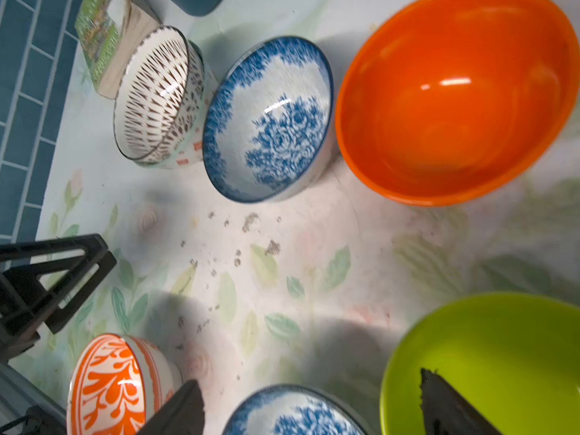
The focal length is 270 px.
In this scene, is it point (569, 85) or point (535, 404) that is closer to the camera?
point (569, 85)

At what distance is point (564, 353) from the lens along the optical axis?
128 millimetres

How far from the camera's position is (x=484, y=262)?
162mm

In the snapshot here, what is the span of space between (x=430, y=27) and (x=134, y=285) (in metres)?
0.374

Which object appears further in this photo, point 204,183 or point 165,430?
point 204,183

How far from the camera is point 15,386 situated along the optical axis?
422mm

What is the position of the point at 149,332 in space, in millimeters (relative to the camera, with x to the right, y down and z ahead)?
(-159, 123, 311)

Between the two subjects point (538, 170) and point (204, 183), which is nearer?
point (538, 170)

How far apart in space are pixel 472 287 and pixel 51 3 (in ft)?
2.686

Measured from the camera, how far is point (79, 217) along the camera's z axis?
44.8 cm

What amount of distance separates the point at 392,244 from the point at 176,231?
0.239 metres

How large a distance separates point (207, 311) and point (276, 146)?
166 millimetres

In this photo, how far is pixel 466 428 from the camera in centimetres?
6.4

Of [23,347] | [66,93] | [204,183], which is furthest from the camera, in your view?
[66,93]

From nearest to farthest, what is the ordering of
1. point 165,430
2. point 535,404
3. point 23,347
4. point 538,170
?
point 165,430
point 535,404
point 538,170
point 23,347

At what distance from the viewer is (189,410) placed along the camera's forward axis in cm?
8.2

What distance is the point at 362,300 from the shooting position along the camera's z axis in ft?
0.646

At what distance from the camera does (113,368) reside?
0.278 meters

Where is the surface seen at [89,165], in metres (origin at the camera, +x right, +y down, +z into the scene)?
(-0.320, -0.076, 0.459)

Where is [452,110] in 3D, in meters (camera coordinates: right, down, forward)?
(0.106, -0.064, 0.175)

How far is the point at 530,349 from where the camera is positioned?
136 mm

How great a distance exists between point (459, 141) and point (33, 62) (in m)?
0.737

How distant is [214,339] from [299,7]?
32.1 cm
